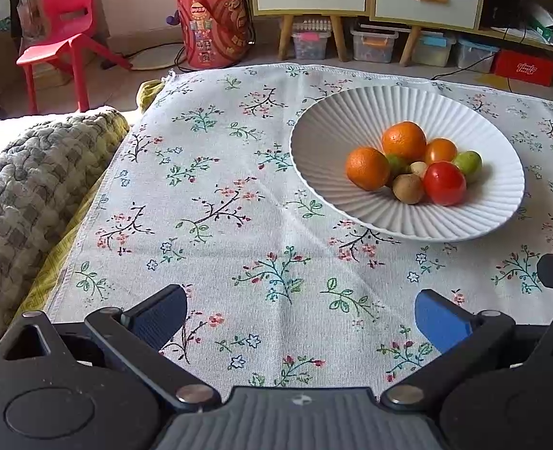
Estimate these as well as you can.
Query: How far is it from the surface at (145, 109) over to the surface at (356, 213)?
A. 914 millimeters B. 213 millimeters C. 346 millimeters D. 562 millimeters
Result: C
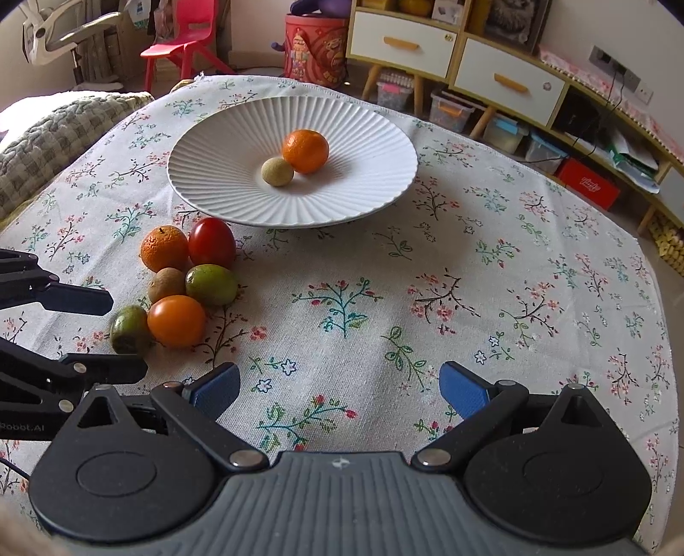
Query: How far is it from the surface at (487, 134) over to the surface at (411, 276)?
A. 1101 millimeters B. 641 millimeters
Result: A
